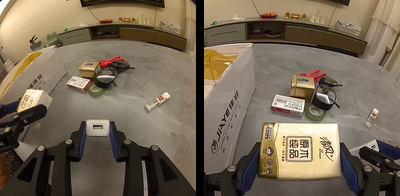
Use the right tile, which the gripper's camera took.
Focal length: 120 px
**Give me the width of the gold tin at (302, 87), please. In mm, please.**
52 mm

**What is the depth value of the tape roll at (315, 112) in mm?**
263 mm

